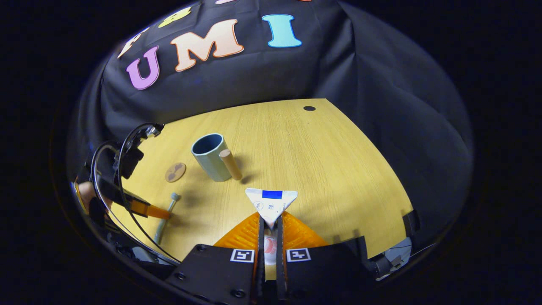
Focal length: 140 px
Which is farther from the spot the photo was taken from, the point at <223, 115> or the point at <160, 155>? The point at <223, 115> sits farther back.
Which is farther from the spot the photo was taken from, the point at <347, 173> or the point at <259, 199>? The point at <347, 173> sits farther back.
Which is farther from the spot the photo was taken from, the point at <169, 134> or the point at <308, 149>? The point at <169, 134> sits farther back.
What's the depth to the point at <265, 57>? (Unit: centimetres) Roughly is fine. The depth is 48 cm.
